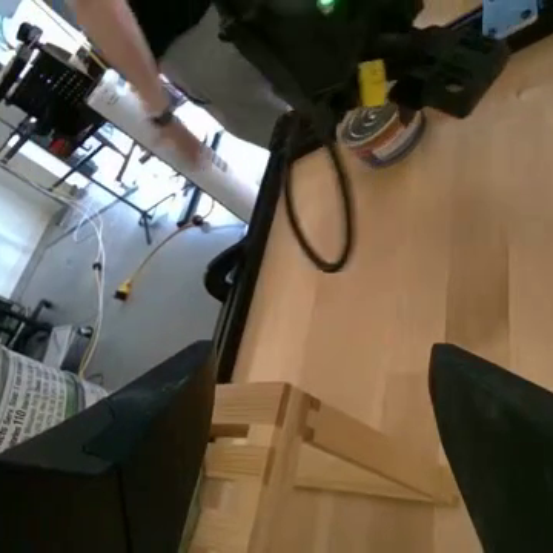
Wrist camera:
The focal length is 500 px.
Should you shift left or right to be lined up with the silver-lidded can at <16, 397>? From the hand's current position, the silver-lidded can at <16, 397> is to the left.
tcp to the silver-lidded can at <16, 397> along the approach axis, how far In the gripper's forward direction, the gap from the tips to the silver-lidded can at <16, 397> measures 2.1 in.
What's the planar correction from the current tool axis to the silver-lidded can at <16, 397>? The sideways and vertical offset from the gripper's axis to the silver-lidded can at <16, 397> is 4.0 in to the left and 1.7 in down.
